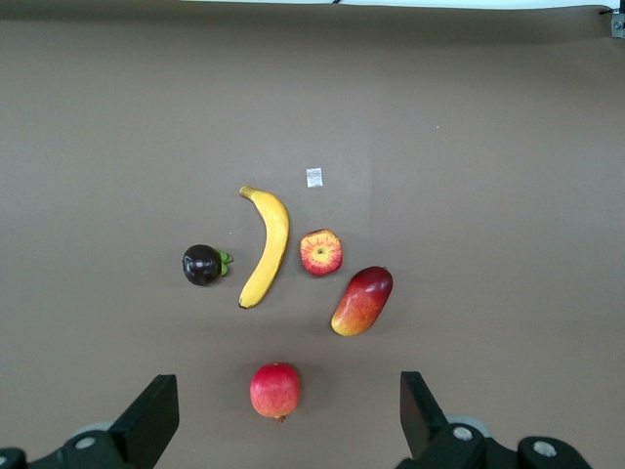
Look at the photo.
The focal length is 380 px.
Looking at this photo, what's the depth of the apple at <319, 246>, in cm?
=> 55.3 centimeters.
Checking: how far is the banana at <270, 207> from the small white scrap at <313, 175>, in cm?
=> 9.0 centimeters.
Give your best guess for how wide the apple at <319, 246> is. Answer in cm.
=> 6.1 centimeters.
